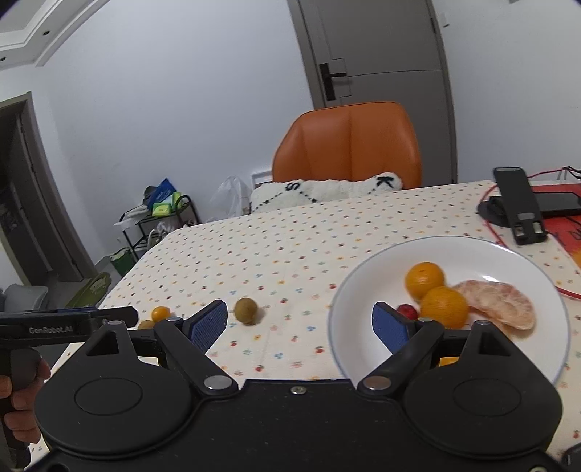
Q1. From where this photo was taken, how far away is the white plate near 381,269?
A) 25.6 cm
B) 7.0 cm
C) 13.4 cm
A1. A) 25.6 cm

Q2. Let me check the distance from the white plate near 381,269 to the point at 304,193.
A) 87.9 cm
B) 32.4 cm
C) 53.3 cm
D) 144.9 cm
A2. C) 53.3 cm

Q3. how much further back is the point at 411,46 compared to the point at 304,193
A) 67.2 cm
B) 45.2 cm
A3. B) 45.2 cm

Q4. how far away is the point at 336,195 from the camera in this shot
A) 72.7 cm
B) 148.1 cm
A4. A) 72.7 cm

